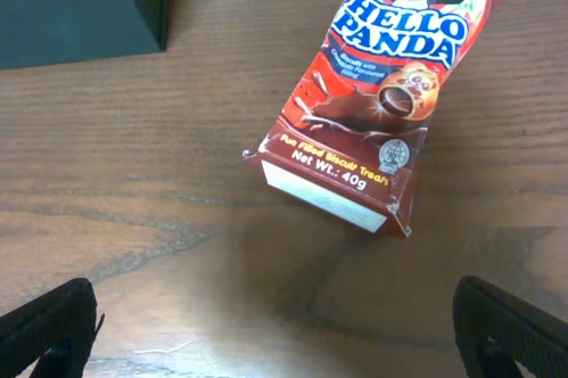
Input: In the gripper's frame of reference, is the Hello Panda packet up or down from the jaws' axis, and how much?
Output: In the gripper's frame, the Hello Panda packet sits relative to its pointing line, up or down, at 18 millimeters up.
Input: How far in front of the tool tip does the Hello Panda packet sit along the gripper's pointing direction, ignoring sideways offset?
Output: The fingertips would come level with the Hello Panda packet after a forward move of 59 millimeters.
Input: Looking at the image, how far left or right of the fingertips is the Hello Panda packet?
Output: Taken left-right from the claw, the Hello Panda packet is located 25 millimeters right.
